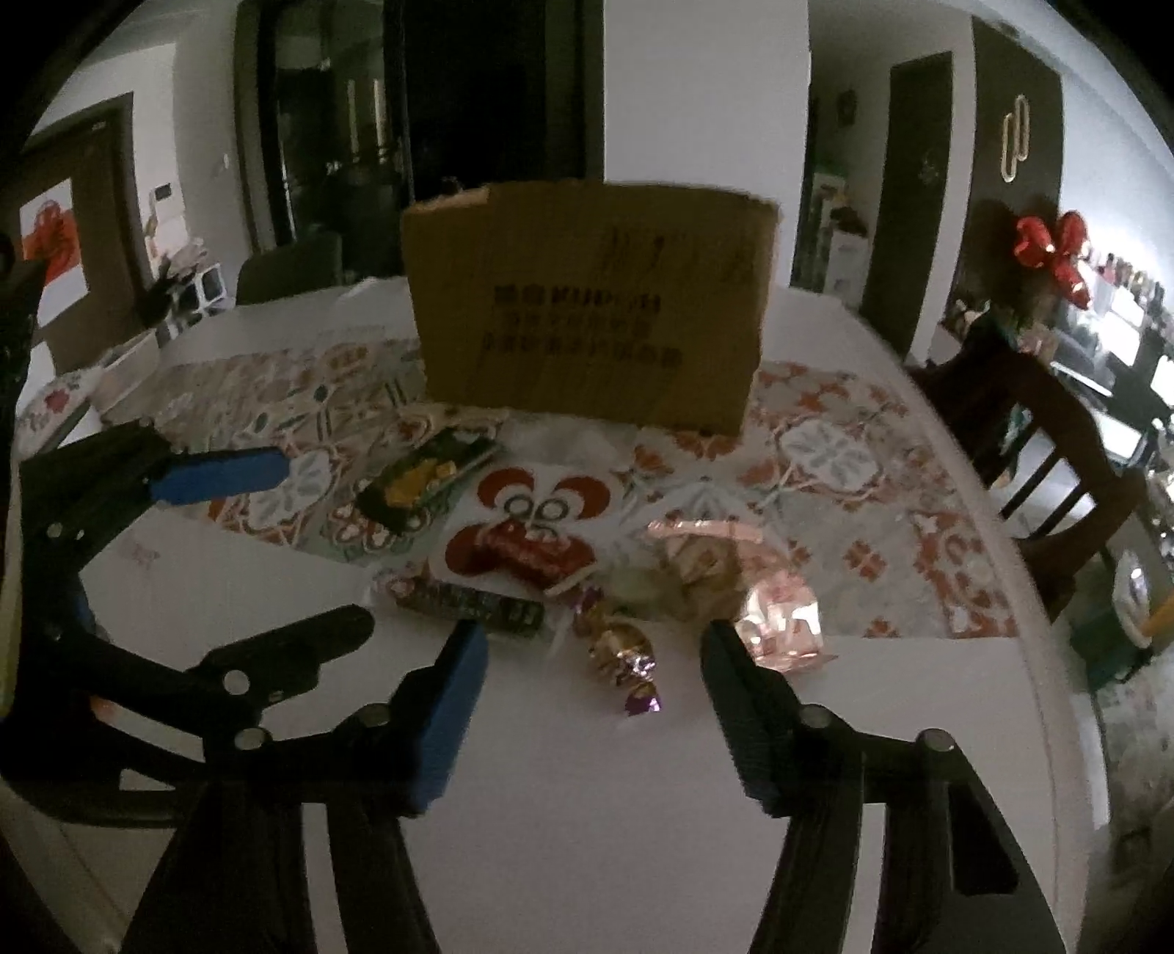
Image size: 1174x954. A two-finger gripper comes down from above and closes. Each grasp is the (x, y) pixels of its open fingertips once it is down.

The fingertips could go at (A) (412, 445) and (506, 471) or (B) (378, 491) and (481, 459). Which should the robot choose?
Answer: A

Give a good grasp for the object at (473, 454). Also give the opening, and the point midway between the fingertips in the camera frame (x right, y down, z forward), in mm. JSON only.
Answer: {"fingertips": [[423, 440], [451, 515]], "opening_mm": 82, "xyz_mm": [-96, -19, 262]}

